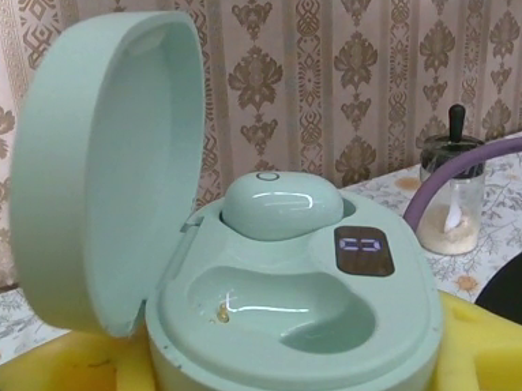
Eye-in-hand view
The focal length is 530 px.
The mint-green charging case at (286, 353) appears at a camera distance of 5.8 cm.
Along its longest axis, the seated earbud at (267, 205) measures 2.0 cm.
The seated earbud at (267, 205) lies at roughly 8.7 cm from the camera.
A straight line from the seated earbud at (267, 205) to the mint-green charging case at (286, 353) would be 3.1 cm long.
